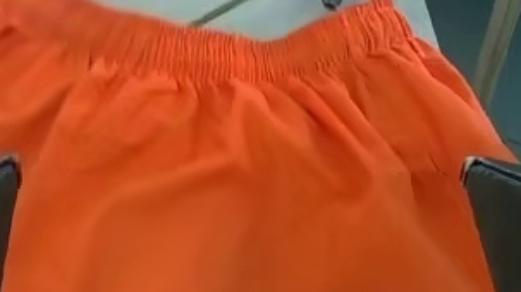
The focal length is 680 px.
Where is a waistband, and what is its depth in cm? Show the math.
Location: (36, 6)
Opposite edges: (7, 19), (395, 45)
Span in pixels = √((395 - 7)² + (45 - 19)²) = 389 px
Physical span ≈ 19.6 cm
Distance = focal length · physical span / span in pixels = 680 · 19.6 / 389 = 34.3 cm
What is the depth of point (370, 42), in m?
0.32
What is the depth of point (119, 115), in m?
0.31
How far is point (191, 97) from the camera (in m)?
0.31
